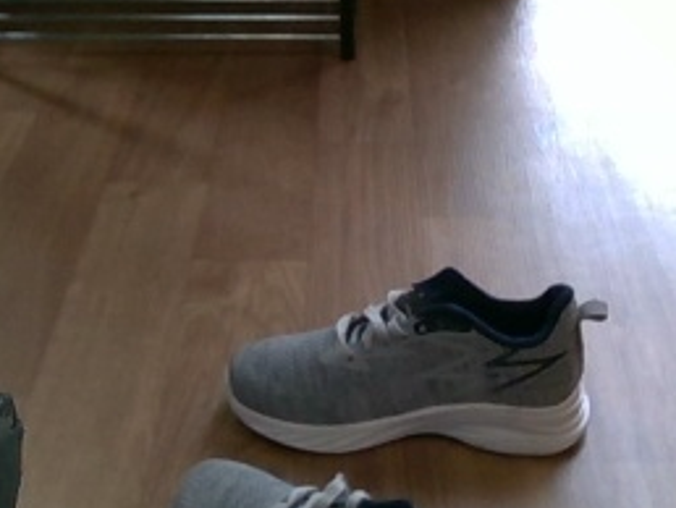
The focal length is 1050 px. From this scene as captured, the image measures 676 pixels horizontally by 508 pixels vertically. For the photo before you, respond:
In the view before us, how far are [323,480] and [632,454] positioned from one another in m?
0.233

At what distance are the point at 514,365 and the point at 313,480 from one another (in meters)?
0.168

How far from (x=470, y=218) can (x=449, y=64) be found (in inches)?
14.70

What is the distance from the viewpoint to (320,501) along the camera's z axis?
24.37 inches

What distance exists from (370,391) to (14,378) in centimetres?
30.3

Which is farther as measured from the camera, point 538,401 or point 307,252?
point 307,252

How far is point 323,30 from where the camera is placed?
1416 millimetres

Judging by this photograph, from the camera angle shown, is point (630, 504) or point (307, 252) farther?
point (307, 252)

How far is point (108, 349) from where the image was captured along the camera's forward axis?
2.903 feet

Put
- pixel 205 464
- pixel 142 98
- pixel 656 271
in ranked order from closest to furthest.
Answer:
pixel 205 464, pixel 656 271, pixel 142 98

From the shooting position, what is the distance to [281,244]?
100.7 centimetres

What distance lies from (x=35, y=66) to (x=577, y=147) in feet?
2.302

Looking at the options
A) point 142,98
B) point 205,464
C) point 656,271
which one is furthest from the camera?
point 142,98

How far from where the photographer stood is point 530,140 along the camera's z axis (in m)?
1.178

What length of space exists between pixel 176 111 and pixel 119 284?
0.349 metres

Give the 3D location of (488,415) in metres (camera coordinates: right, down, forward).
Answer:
(0.109, 0.116, 0.757)

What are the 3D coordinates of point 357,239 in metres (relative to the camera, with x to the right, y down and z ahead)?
(0.020, -0.015, 1.014)

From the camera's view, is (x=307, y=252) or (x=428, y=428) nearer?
(x=428, y=428)

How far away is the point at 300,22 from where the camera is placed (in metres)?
1.441

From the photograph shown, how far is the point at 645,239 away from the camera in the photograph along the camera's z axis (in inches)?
39.68

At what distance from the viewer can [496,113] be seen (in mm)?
1228

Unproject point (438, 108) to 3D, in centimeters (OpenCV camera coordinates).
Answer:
(12.1, -17.5, 124.3)

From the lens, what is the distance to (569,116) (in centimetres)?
122.6
